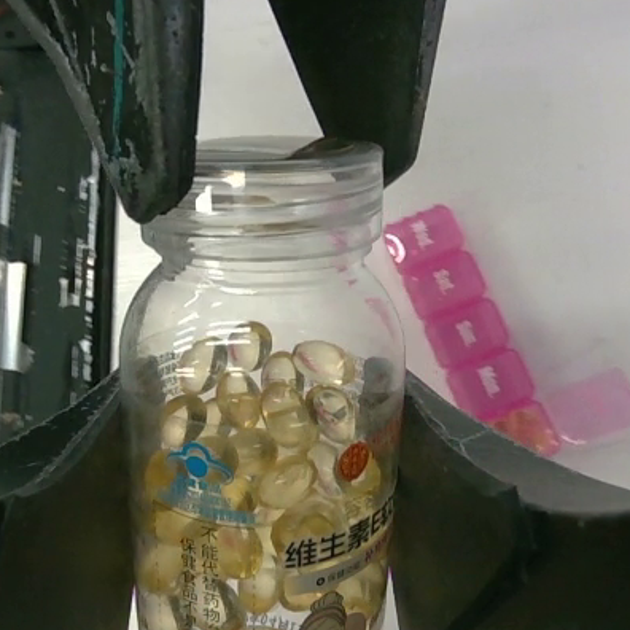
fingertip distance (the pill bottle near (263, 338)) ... 6.0 cm
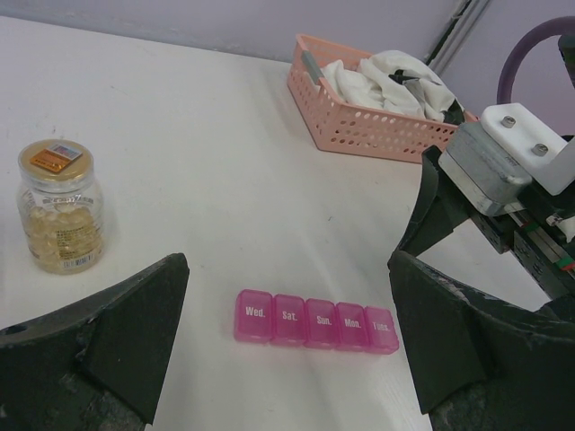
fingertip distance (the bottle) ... 16.5 cm
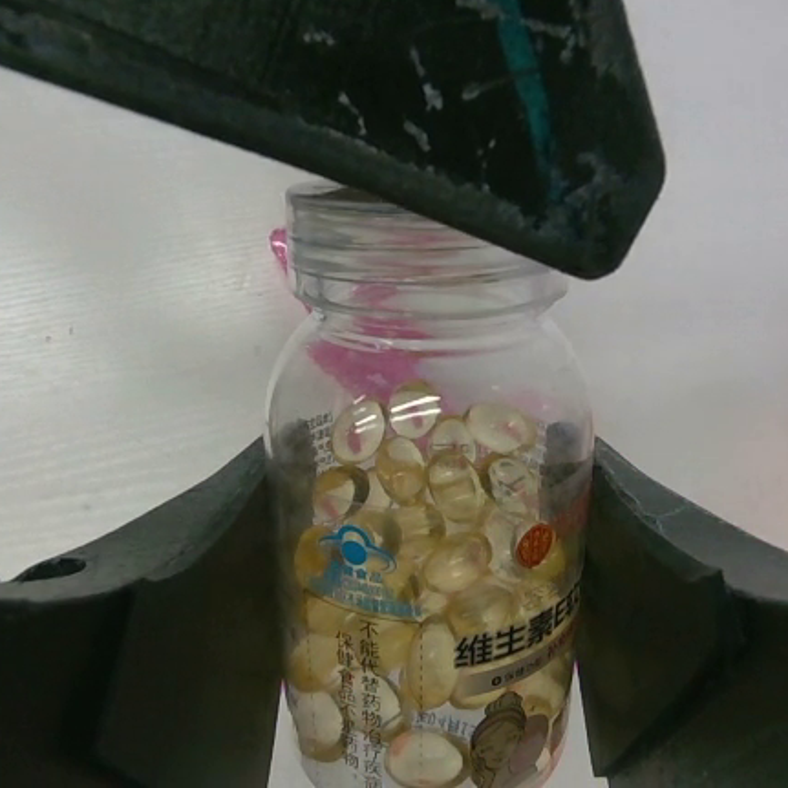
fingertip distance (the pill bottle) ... 6.3 cm
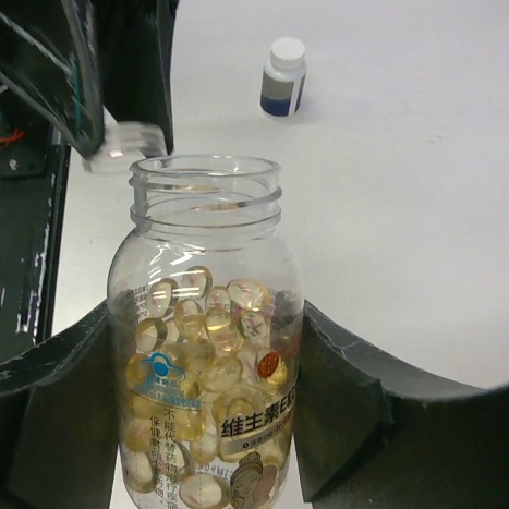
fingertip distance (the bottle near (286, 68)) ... 40.3 cm
